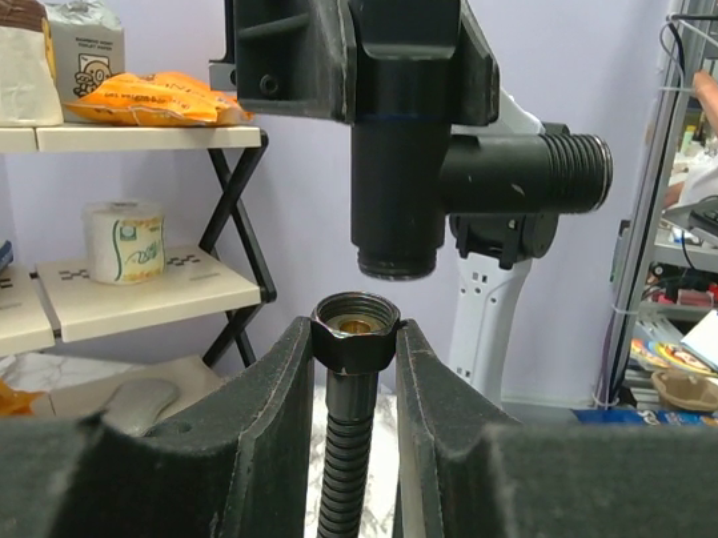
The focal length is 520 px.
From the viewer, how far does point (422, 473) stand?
61mm

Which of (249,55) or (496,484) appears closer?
(496,484)

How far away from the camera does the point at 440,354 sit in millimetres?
918

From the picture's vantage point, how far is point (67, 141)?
1.676ft

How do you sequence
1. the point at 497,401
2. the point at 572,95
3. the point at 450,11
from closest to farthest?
1. the point at 450,11
2. the point at 497,401
3. the point at 572,95

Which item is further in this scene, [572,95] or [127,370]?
[127,370]

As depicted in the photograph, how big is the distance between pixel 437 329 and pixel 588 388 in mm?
275

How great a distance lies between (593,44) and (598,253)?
12.27 inches

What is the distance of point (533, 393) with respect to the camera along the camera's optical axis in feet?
2.94

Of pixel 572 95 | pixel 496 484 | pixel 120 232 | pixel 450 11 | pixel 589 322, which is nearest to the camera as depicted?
pixel 496 484

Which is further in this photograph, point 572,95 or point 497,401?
point 572,95

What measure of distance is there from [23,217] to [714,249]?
1.12m

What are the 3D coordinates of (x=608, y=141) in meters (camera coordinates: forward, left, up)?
(0.757, -0.371, 0.189)

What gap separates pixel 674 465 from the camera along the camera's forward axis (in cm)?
3.2

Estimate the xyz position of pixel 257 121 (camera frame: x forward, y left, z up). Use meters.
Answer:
(0.830, 0.159, 0.233)

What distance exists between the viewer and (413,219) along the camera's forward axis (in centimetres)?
12.2

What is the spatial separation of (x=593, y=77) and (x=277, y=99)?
0.70 m

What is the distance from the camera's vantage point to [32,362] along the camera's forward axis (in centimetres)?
91.6

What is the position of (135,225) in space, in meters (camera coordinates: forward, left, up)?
(0.675, 0.285, 0.055)

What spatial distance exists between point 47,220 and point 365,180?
958 millimetres

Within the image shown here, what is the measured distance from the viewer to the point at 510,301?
0.52 metres

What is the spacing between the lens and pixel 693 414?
2.598 feet

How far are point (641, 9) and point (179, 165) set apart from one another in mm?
723
